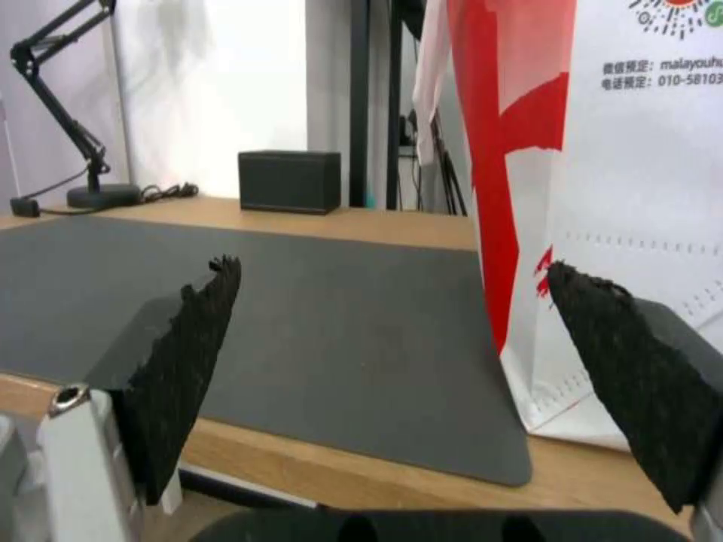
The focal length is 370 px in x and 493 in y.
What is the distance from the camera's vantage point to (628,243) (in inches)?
8.09

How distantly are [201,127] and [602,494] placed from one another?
3.272 ft

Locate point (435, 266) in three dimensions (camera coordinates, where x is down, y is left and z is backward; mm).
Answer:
(-6, -102, -517)

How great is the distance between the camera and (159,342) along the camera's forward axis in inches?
3.20

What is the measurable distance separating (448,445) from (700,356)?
181 millimetres

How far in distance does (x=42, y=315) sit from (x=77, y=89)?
32.69 inches

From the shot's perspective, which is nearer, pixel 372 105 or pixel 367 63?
pixel 367 63

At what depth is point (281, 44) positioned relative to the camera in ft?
2.79

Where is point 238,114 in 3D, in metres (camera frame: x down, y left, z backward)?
(-0.296, 0.313, -0.913)

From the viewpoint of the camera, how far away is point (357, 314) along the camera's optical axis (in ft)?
1.28

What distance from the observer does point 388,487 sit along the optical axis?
23.1 centimetres

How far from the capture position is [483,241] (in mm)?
277

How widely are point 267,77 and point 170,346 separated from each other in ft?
2.92

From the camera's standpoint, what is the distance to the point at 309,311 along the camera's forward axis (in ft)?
1.29

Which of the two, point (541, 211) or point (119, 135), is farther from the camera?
point (119, 135)

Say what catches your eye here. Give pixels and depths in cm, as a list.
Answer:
- dark grey mat [301, 316]: 38.4 cm

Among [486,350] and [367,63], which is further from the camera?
[367,63]

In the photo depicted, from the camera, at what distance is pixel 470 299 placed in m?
0.42
